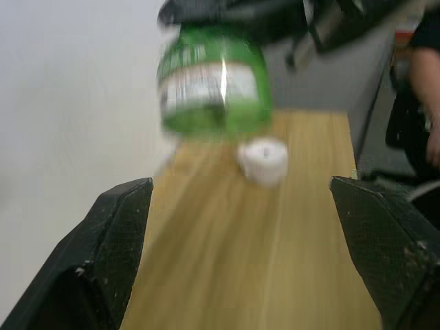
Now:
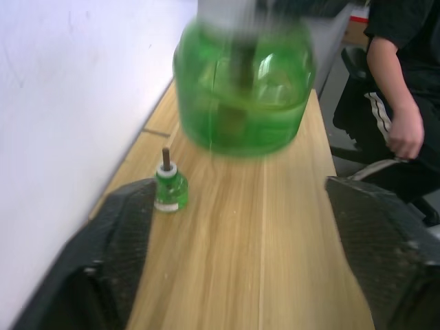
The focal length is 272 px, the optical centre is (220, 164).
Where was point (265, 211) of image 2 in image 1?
[276, 242]
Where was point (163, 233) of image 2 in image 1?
[171, 264]
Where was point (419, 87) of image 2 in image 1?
out of view
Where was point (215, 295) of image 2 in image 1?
out of view
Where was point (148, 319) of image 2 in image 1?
out of view
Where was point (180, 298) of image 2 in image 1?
out of view
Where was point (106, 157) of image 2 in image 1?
hidden
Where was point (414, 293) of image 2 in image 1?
on the gripper
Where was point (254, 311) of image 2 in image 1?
out of view
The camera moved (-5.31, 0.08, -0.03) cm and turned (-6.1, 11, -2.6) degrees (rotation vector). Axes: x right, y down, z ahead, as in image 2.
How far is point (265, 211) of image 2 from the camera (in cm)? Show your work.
Match in image 1: (276, 242)
Lens distortion: small
Without the rotation = (276, 242) rotated by (6.1, -11, 2.6) degrees = (220, 211)
Shift in x = 220 - 265 = -45 px
Pixels from centre = 220 - 220 = 0 px
Depth = (focal length × move right - pixels from centre × move ahead) / shift = (272 × (-5.31) - 0 × (-0.03)) / (-45) = (-1444.32 - 0) / (-45) = -1444.32 / (-45) = 32.1 cm
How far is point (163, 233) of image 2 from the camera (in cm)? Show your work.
Match in image 1: (171, 264)
Lens distortion: small
Without the rotation = (171, 264) rotated by (6.1, -11, 2.6) degrees = (113, 233)
Shift in x = 113 - 163 = -50 px
Pixels from centre = 113 - 220 = -107 px
Depth = (focal length × move right - pixels from centre × move ahead) / shift = (272 × (-5.31) - (-107) × (-0.03)) / (-50) = (-1444.32 - 3.21) / (-50) = -1447.53 / (-50) = 29.0 cm
